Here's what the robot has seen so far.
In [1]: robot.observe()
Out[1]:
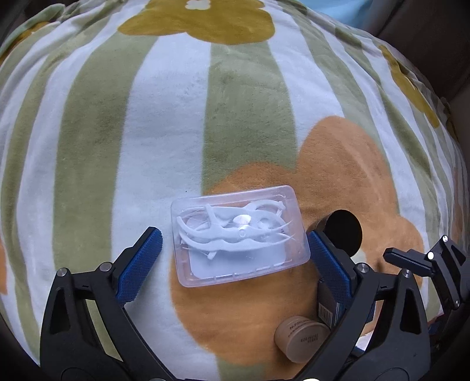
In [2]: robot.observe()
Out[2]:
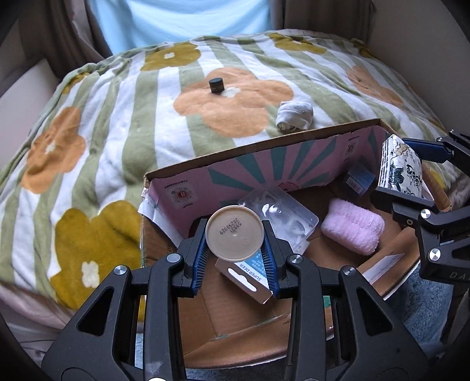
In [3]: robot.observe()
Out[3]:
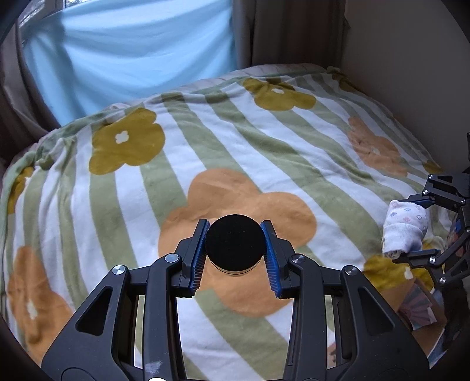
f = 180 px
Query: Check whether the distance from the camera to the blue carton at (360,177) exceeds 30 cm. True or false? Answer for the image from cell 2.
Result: False.
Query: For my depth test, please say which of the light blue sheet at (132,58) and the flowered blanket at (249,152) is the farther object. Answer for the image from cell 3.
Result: The light blue sheet.
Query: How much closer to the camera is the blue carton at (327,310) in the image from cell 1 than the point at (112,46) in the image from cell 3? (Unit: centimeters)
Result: 43.3 cm.
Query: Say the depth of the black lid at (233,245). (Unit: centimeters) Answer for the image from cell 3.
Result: About 9.7 cm.
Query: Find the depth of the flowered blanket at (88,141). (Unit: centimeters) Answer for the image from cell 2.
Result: About 35.3 cm.
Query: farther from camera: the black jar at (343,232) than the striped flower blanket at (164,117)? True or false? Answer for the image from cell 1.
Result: False.
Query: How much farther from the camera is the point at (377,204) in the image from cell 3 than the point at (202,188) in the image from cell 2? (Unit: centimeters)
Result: 10.4 cm.
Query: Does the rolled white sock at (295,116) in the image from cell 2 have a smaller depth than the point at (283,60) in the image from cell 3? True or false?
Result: True.
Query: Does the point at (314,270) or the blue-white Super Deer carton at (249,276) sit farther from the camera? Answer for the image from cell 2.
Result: The blue-white Super Deer carton at (249,276).
